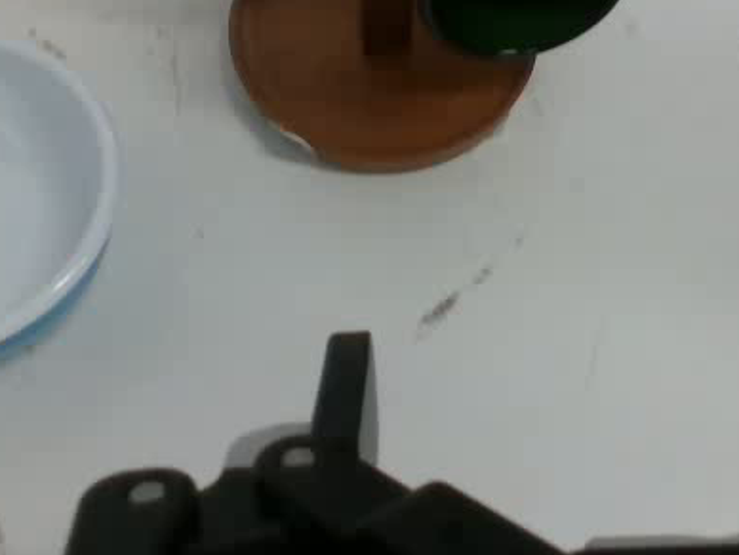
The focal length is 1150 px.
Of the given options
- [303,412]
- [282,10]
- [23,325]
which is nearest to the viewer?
[23,325]

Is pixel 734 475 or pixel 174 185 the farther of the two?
pixel 174 185

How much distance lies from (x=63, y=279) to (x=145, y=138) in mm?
113

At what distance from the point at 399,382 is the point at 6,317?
0.158 metres

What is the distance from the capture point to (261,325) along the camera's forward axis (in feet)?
1.644

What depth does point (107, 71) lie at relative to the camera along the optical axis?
0.550 m

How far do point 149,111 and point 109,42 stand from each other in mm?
43

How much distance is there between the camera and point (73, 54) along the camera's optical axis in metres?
0.553

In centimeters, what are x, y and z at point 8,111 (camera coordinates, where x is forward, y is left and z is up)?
(49.6, 15.2, 7.0)

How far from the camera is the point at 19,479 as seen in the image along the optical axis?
1.560ft

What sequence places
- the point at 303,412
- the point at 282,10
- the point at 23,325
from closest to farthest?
1. the point at 23,325
2. the point at 303,412
3. the point at 282,10

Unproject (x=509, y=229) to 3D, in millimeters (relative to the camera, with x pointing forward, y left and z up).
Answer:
(520, -64, 22)

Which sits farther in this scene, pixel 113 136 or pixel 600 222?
pixel 600 222

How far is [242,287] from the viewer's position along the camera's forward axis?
1.666 ft

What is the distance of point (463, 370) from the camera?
1.620 ft

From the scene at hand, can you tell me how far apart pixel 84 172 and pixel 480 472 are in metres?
0.204

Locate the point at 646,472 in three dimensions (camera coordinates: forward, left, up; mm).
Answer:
(478, -115, -81)

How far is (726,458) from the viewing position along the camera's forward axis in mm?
481

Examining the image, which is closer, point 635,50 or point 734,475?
point 734,475

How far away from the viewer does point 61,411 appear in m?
0.486

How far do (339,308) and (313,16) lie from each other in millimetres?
144

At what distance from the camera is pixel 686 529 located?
18.49 inches

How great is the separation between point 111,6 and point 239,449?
230mm
